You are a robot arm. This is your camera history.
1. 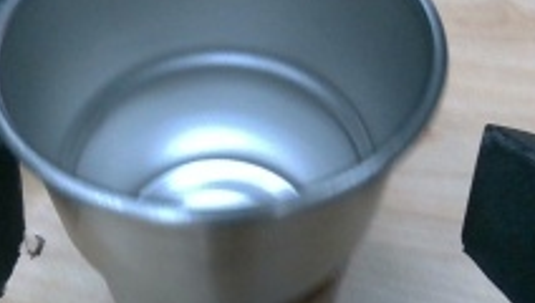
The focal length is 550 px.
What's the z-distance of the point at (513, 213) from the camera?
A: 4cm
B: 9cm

B

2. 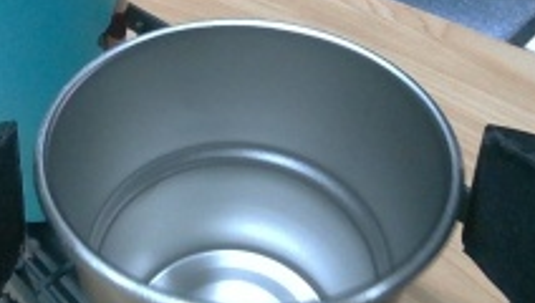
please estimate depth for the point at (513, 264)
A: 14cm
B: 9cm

B

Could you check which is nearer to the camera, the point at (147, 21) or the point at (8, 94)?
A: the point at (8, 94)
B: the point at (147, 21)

A

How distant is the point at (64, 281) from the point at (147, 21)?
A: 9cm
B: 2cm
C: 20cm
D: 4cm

A

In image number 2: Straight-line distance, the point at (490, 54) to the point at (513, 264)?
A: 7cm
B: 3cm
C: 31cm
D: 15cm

C

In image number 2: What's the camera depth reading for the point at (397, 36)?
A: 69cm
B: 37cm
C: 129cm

B

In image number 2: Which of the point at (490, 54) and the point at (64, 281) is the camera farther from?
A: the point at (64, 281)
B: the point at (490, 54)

B

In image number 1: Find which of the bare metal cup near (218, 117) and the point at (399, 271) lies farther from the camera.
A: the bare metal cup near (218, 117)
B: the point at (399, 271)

B

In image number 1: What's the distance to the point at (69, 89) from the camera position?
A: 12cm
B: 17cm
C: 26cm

A

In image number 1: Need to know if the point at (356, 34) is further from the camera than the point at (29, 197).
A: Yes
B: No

B

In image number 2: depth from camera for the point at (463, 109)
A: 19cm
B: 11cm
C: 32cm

C

